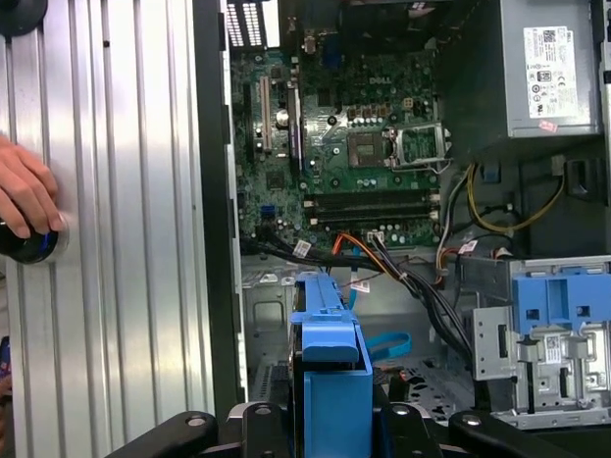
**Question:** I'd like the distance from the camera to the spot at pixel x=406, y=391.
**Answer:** ~30.5 cm

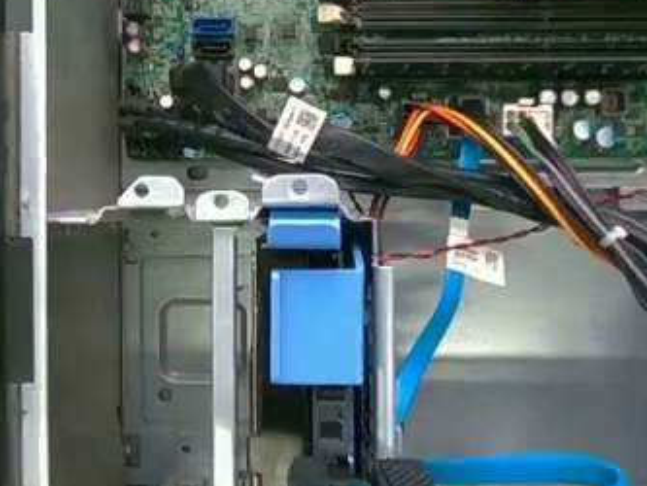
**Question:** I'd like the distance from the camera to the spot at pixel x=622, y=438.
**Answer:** ~33.9 cm

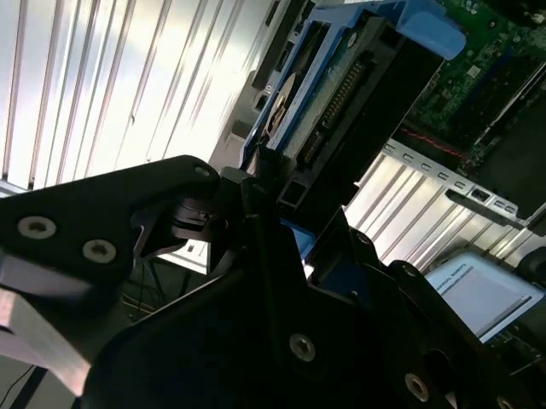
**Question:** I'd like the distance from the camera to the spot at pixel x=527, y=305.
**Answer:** ~63.8 cm

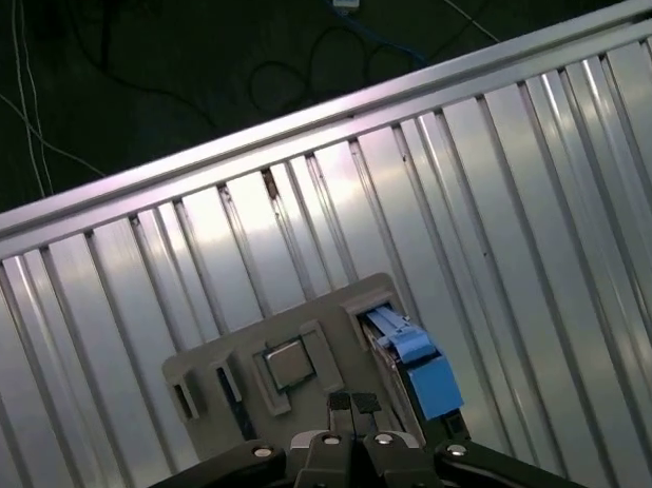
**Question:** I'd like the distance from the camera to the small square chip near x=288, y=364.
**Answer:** ~34.1 cm

